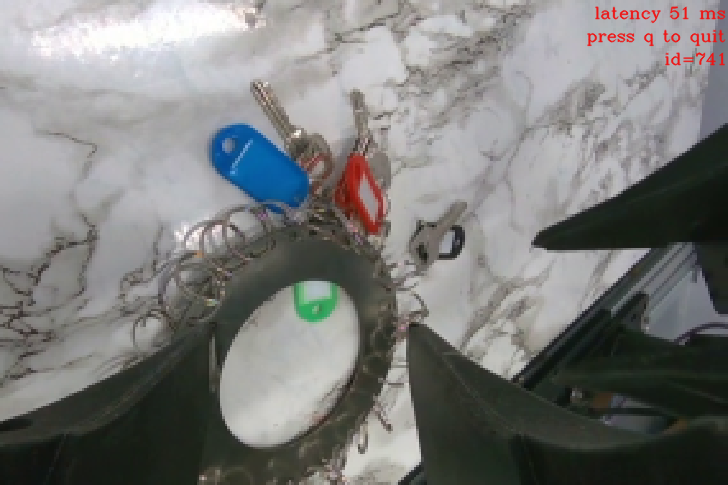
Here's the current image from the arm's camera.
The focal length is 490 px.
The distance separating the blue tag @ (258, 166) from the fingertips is 80 millimeters.
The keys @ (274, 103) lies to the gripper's left.
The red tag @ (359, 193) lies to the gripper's right.
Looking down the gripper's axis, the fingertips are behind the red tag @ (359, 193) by 87 millimeters.
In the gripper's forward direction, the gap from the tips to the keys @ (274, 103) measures 99 millimeters.
